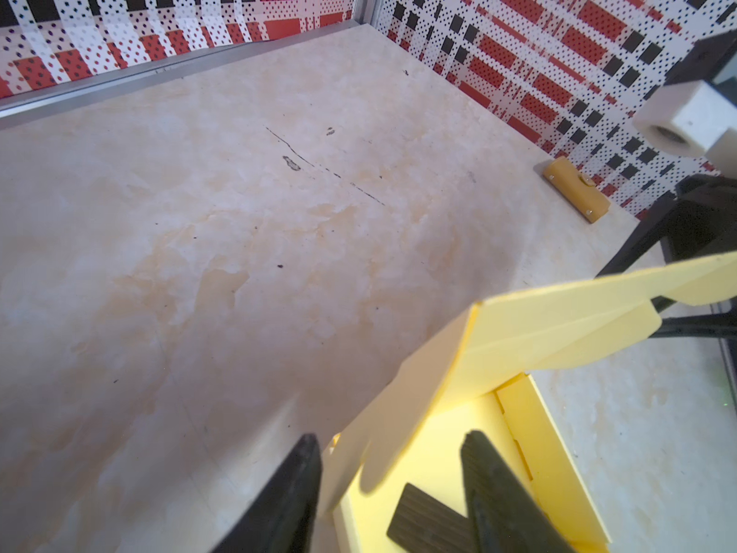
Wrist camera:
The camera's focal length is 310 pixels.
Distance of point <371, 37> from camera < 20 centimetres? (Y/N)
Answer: N
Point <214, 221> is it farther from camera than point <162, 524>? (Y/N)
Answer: Y
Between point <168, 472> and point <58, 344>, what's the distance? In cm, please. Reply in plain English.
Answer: Just about 9.6 centimetres.
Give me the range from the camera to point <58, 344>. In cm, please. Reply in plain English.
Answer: The camera is 19.4 centimetres from point <58, 344>.
